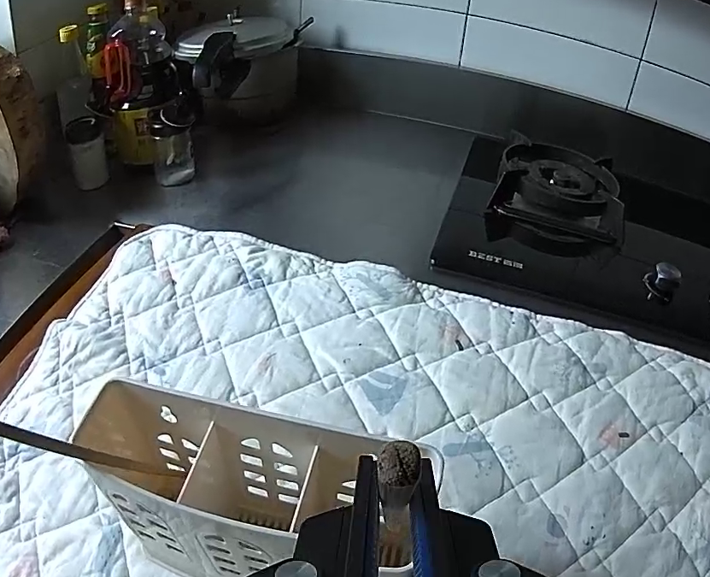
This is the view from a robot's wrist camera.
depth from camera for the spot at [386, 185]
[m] 0.798
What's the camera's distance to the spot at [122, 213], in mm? 721
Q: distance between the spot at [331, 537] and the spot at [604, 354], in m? 0.498
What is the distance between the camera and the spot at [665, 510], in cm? 37.2
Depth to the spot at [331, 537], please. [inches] 3.5
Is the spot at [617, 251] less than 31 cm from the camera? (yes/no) No.
